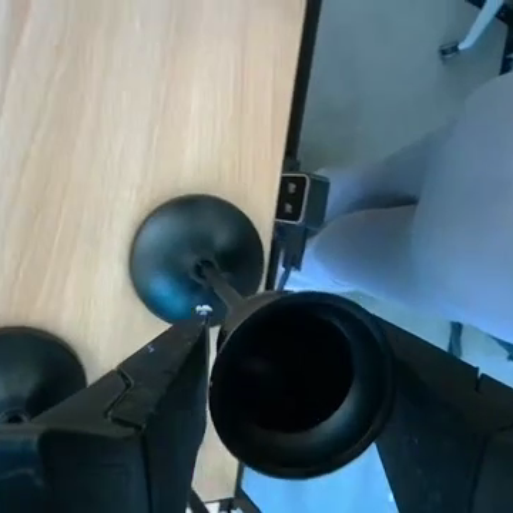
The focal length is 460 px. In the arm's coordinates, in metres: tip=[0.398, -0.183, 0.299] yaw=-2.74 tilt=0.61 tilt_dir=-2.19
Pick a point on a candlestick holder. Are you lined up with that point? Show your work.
Candlestick holder: at (297, 384)
Where the gripper would land if lowered vertically: (114, 289)
Gap right in the picture ≈ -0.012 m (measured in the arm's xy plane; from this camera angle, the point appears right of the landing spot)
Gap up in the picture ≈ -0.003 m
Picture right, in the arm's axes = (cos(yaw), sin(yaw)) = (cos(-2.74), sin(-2.74)) = (-0.920, -0.391)
Picture up, in the arm's axes = (-sin(yaw), cos(yaw)) = (0.391, -0.920)
Move = gap right × picture right + gap up × picture up = -0.012 × (-0.920, -0.391) + (-0.003) × (0.391, -0.920) = (0.010, 0.007) m
Goal = tip + move = (0.398, -0.183) + (0.010, 0.007) = (0.408, -0.176) m
Length of the move = √(0.010² + 0.007²) = 0.012 m
Lined up (within 0.02 m)? 0.012 < 0.02, so yes
